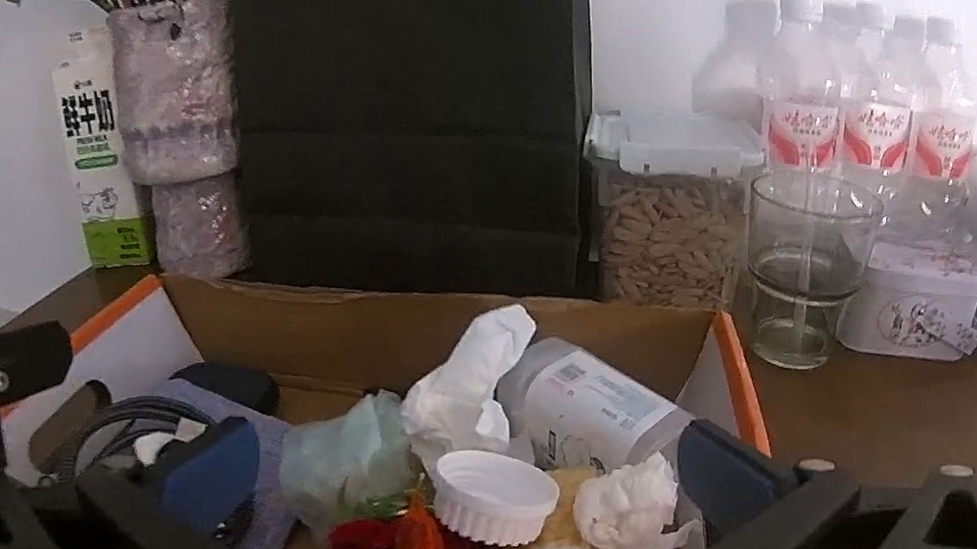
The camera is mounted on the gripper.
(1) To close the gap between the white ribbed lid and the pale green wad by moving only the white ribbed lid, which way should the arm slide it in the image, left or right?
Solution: Left.
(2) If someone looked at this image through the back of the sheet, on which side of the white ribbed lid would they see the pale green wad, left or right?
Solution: Right.
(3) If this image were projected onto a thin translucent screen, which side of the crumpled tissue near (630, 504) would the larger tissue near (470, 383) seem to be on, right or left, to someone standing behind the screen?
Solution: Right.
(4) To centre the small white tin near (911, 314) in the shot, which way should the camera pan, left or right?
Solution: Right.
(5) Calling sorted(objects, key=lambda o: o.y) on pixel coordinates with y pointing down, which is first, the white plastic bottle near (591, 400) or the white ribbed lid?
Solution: The white plastic bottle.
